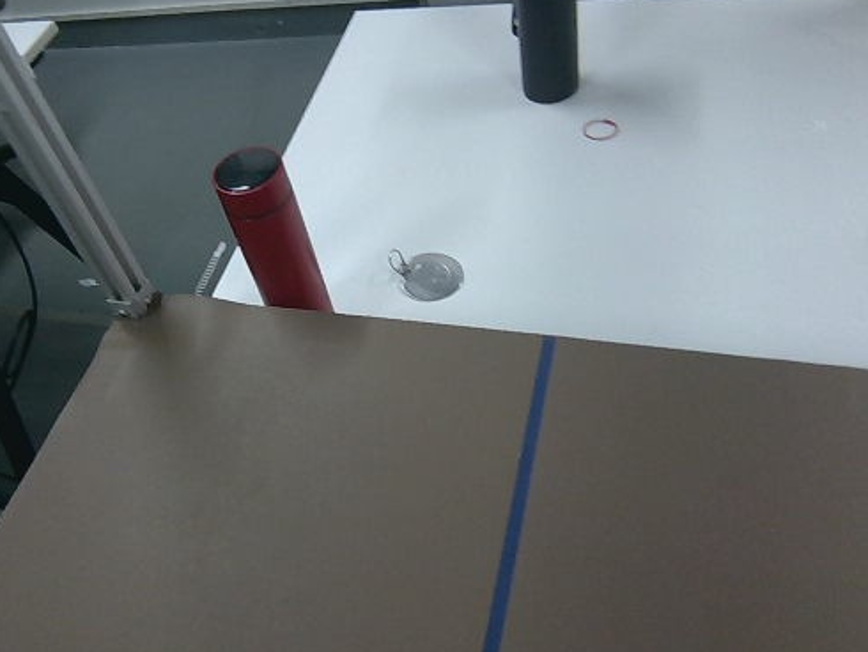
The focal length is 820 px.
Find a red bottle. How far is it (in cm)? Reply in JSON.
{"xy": [250, 179], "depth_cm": 62.2}
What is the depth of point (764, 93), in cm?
81.8
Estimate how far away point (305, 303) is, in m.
0.710
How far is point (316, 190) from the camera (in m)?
0.877
